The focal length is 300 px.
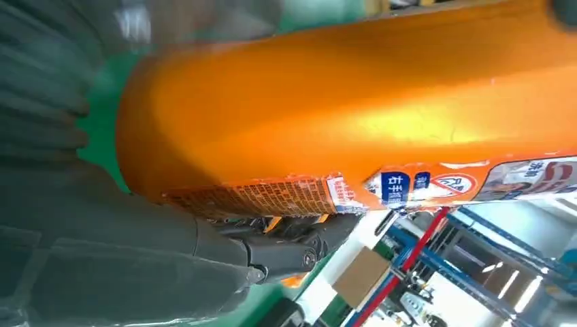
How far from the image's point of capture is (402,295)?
11.558 ft

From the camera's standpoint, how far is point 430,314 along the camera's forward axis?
342.3 centimetres

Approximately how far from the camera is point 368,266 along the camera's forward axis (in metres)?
1.136
